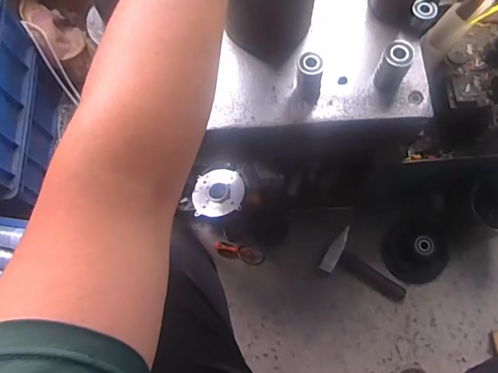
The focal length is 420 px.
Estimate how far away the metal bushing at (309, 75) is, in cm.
56.8
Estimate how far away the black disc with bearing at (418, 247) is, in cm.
93.6
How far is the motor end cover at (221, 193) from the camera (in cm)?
96.6
